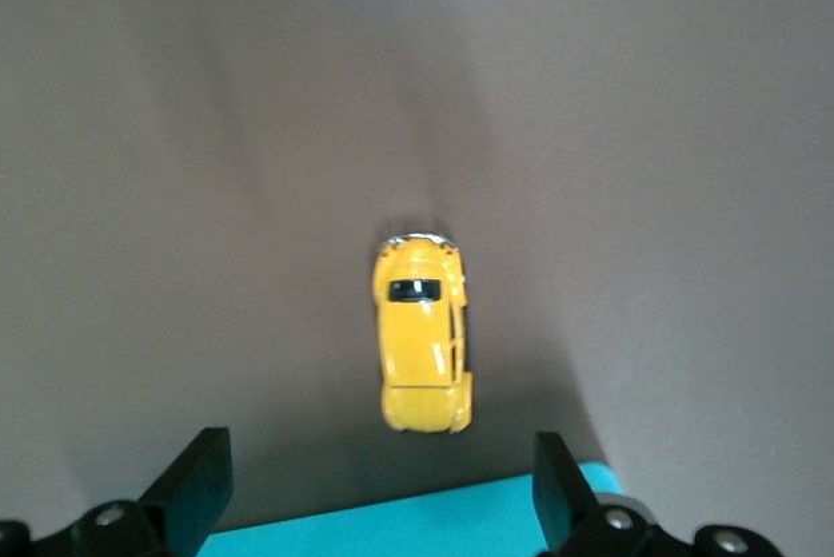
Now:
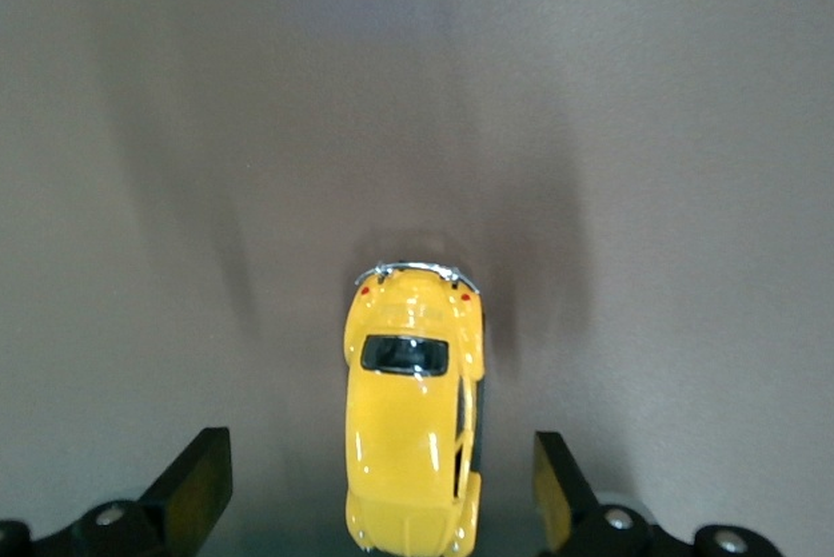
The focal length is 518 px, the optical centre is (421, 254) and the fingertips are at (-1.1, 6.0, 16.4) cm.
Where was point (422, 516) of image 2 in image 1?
[433, 398]
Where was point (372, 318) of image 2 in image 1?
[391, 271]
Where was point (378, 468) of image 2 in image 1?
[402, 364]
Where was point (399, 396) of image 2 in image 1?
[411, 315]
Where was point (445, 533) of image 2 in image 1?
[449, 409]
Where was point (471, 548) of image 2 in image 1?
[469, 420]
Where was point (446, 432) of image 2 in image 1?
[443, 336]
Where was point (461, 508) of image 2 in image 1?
[459, 392]
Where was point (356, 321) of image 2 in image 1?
[380, 274]
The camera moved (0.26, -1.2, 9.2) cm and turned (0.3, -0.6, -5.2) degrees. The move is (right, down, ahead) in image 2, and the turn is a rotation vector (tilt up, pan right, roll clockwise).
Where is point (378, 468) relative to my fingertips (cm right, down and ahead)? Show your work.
Match in image 1: (402, 364)
Lens distortion: small
Corrected for the turn = (402, 364) rotated by (-0.3, 0.6, 5.2) degrees = (397, 365)
Shift in y = 365 - 468 = -103 px
Pixels from centre = 365 - 254 = 111 px
Depth = (focal length * move down - pixels from centre * move ahead) / shift = (518 * (-1.2) - 111 * 9.2) / (-103) = (-621.6 - 1021.2) / (-103) = -1642.8 / (-103) = 15.9 cm
Right of the camera = (x - centre x) * depth / focal length = (378 - 421) * 15.9 / 518 = -1.3 cm
Down from the camera = (y - centre y) * depth / focal length = (468 - 254) * 15.9 / 518 = 6.6 cm
Offset = (right, down, depth) - fingertips = (-1.3, 6.6, 15.9) - (-1.1, 6.0, 16.4) = (-0.2, 0.6, -0.5) cm
Would closing now pinch that exact spot? yes
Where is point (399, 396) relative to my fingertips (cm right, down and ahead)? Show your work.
Match in image 1: (411, 315)
Lens distortion: small
Corrected for the turn = (411, 315) rotated by (-0.3, 0.6, 5.2) degrees = (411, 317)
Shift in y = 317 - 396 = -79 px
Pixels from centre = 317 - 254 = 63 px
Depth = (focal length * move down - pixels from centre * move ahead) / shift = (518 * (-1.2) - 63 * 9.2) / (-79) = (-621.6 - 579.6) / (-79) = -1201.2 / (-79) = 15.2 cm
Right of the camera = (x - centre x) * depth / focal length = (399 - 421) * 15.2 / 518 = -0.6 cm
Down from the camera = (y - centre y) * depth / focal length = (396 - 254) * 15.2 / 518 = 4.2 cm
Offset = (right, down, depth) - fingertips = (-0.6, 4.2, 15.2) - (-1.1, 6.0, 16.4) = (0.5, -1.8, -1.2) cm
Would closing now pinch that exact spot? no
